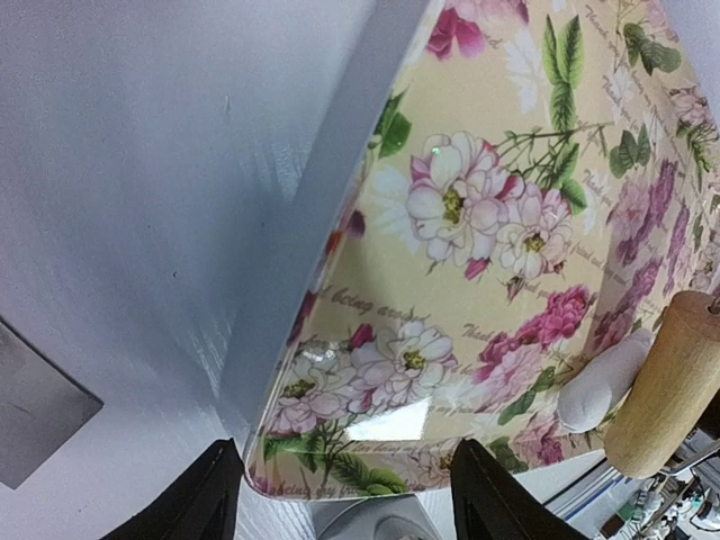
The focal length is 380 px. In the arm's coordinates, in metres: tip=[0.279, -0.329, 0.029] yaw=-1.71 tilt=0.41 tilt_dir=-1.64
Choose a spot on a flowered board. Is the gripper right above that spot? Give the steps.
Flowered board: at (531, 218)
Going straight down, the gripper lands at: (319, 398)
Gap right in the image ≈ 0.073 m
Gap up in the image ≈ 0.052 m
Image right, in the arm's axes = (cos(yaw), sin(yaw)) = (cos(-1.71), sin(-1.71)) = (-0.139, -0.990)
Image up, in the arm's axes = (-sin(yaw), cos(yaw)) = (0.990, -0.139)
Move = gap right × image right + gap up × image up = 0.073 × (-0.139, -0.990) + 0.052 × (0.990, -0.139) = (0.041, -0.079) m
Goal = tip + move = (0.279, -0.329) + (0.041, -0.079) = (0.320, -0.408) m
Distance to move = √(0.041² + (-0.079)²) = 0.089 m
Lined up (within 0.02 m)? 0.089 ≥ 0.02, so no
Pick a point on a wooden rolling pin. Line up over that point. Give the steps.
Wooden rolling pin: at (641, 430)
Going straight down, the gripper lands at: (319, 398)
Gap right in the image ≈ 0.134 m
Gap up in the image ≈ -0.041 m
Image right, in the arm's axes = (cos(yaw), sin(yaw)) = (cos(-1.71), sin(-1.71)) = (-0.139, -0.990)
Image up, in the arm's axes = (-sin(yaw), cos(yaw)) = (0.990, -0.139)
Move = gap right × image right + gap up × image up = 0.134 × (-0.139, -0.990) + (-0.041) × (0.990, -0.139) = (-0.059, -0.127) m
Goal = tip + move = (0.279, -0.329) + (-0.059, -0.127) = (0.220, -0.456) m
Distance to move = √((-0.059)² + (-0.127)²) = 0.140 m
Lined up already (within 0.02 m)? 0.140 ≥ 0.02, so no
